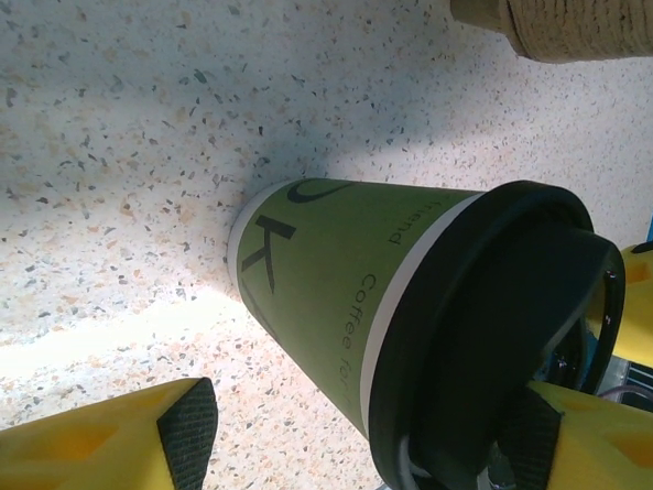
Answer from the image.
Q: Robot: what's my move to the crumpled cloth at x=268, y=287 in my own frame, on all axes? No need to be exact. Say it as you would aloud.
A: Not in the image
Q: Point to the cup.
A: x=332, y=290
